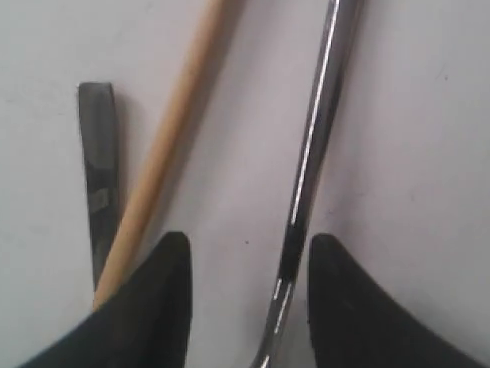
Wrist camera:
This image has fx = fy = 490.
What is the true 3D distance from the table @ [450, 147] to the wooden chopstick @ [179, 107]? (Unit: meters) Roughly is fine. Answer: 0.08 m
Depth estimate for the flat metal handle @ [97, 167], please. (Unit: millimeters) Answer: It's about 141 mm away.
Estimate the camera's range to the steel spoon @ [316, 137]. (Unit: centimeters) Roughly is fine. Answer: It's 14 cm away.
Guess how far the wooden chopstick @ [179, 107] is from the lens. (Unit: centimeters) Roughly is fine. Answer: Maybe 14 cm.
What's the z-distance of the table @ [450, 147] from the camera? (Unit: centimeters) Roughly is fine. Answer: 14 cm.
